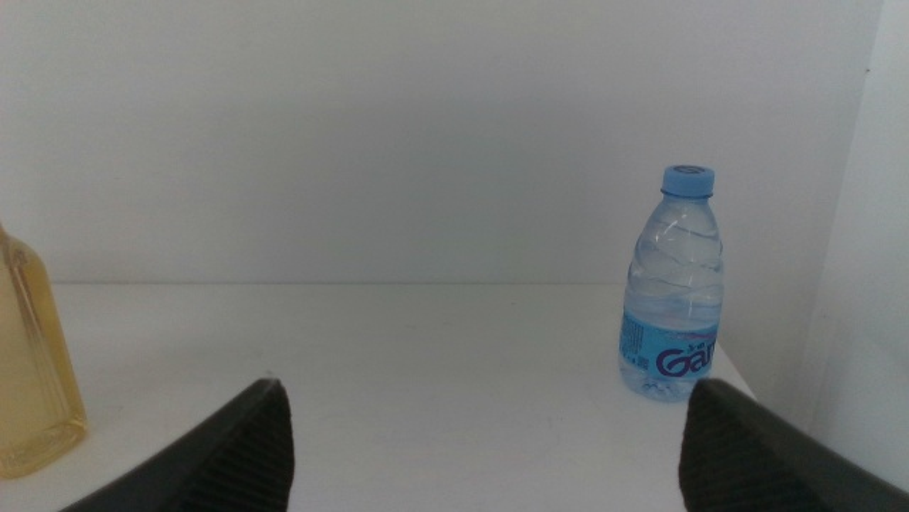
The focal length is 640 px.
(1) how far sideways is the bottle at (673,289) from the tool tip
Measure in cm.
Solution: 14.1 centimetres right to line up with the bottle at (673,289).
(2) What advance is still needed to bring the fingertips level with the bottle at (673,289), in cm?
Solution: I'd say 30.2 centimetres.
